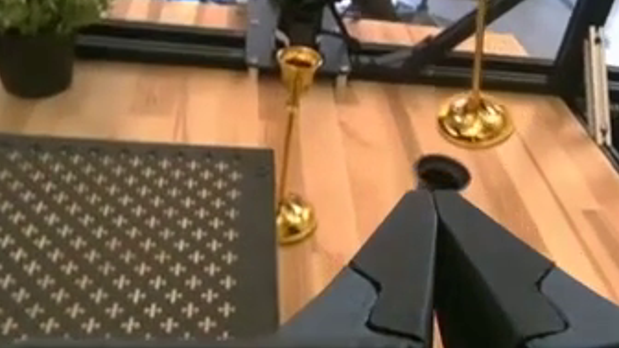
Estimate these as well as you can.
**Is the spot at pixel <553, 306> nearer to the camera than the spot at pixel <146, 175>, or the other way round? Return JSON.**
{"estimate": "spot at pixel <553, 306>"}

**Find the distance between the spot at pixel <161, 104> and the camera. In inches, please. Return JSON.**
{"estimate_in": 27}

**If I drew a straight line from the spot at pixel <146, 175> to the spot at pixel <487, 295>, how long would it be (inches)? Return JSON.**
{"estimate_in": 13}

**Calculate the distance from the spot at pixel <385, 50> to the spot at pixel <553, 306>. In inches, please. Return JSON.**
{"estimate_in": 31}

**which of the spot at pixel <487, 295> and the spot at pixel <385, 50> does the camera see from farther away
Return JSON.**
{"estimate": "spot at pixel <385, 50>"}

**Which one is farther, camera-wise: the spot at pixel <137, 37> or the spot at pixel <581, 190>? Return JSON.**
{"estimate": "spot at pixel <137, 37>"}

